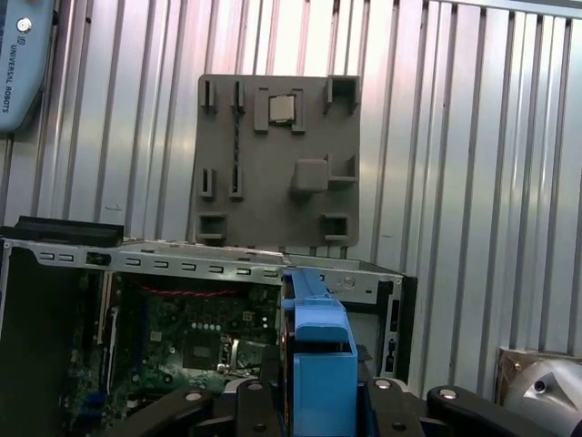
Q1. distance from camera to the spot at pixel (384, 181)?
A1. Roughly 473 mm.

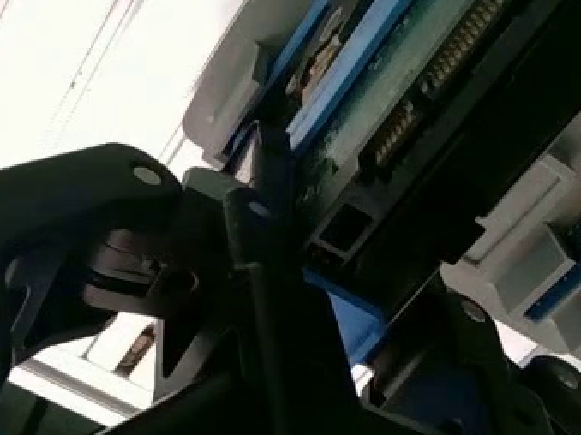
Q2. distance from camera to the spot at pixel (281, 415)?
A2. Roughly 73 mm.

